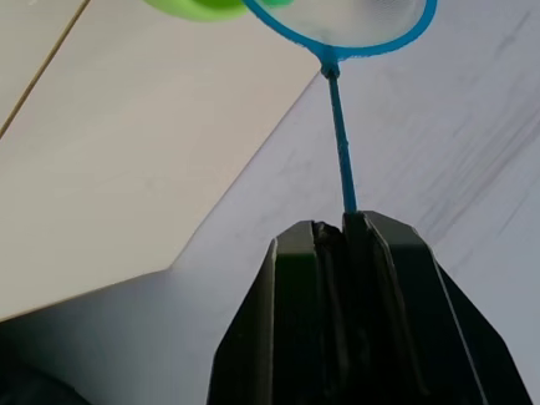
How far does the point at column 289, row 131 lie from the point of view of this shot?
~596 mm

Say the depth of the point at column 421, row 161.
~569 mm

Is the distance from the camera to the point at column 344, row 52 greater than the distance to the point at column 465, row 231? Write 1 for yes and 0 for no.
0

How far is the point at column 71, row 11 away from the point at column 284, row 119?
~373 mm

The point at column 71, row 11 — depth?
~252 mm

